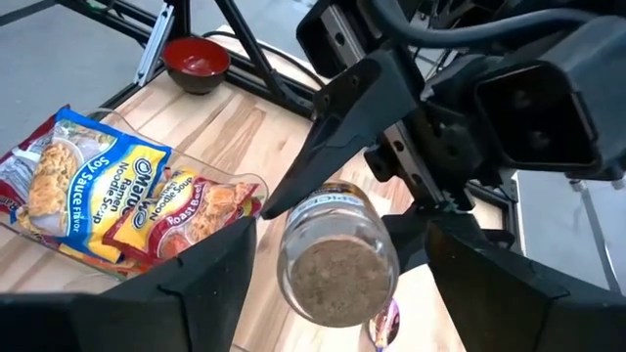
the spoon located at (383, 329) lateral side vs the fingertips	Right.
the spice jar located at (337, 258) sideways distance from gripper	Left: 0.3 centimetres.
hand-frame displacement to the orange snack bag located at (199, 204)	Left: 13.5 centimetres / down: 9.2 centimetres / forward: 21.5 centimetres.
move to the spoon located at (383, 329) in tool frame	Right: 8.6 centimetres / down: 29.2 centimetres / forward: 23.9 centimetres.
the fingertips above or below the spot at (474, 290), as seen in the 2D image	Above.
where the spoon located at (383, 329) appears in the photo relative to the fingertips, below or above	Below.
